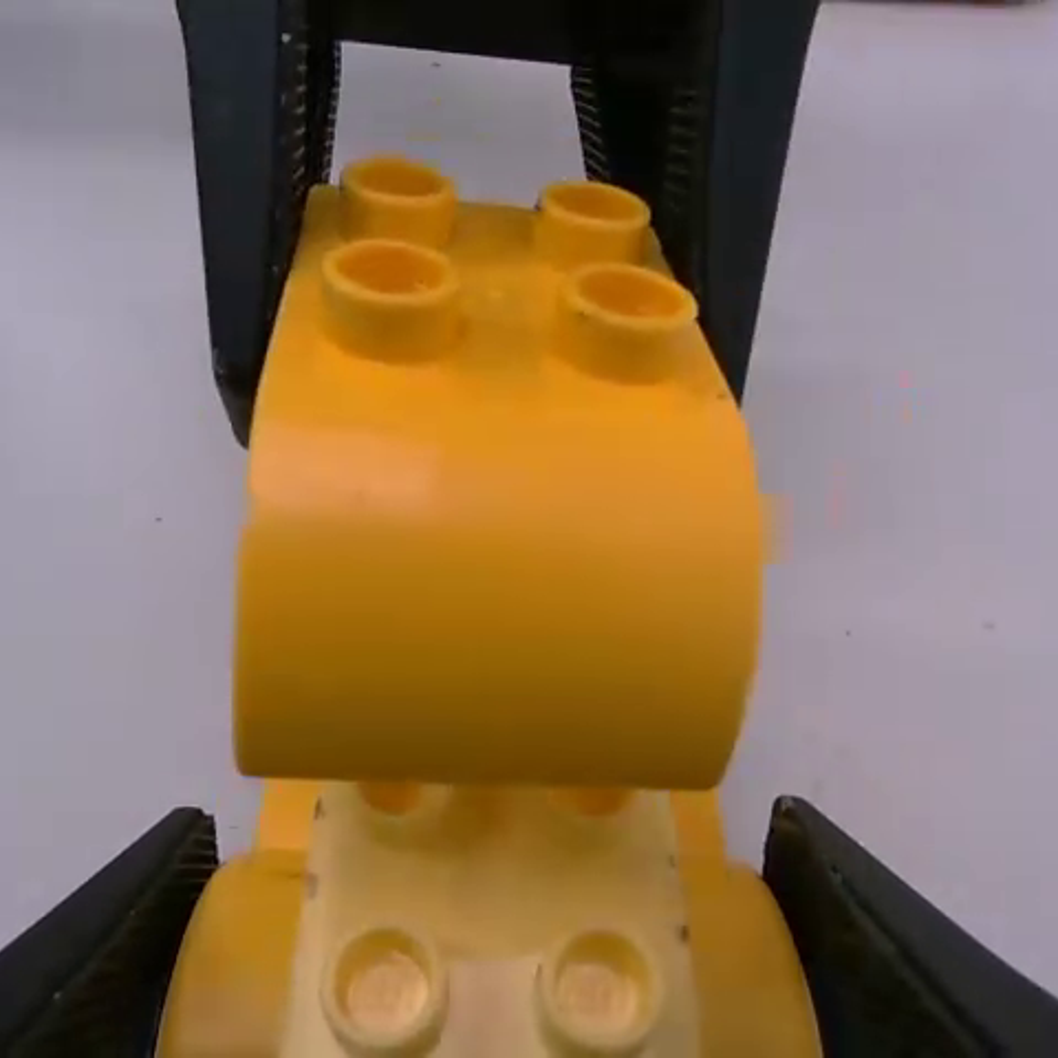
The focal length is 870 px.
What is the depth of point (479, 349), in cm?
6.1
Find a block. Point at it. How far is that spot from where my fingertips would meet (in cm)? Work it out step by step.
Where the fingertips would meet: at (485, 856), depth ~ 9.5 cm
Block: at (503, 549), depth ~ 5.2 cm
Ahead = object depth - fingertip depth = 5.2 - 9.5 = -4.3 cm
Right of the fingertips ~ 0.1 cm
Down from the fingertips ~ -3.4 cm
Distance = sqrt(ahead**2 + right**2 + down**2) = sqrt((-4.3)**2 + 0.1**2 + (-3.4)**2) = 5.5 cm
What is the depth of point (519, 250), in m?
0.07
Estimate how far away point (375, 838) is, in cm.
6.8
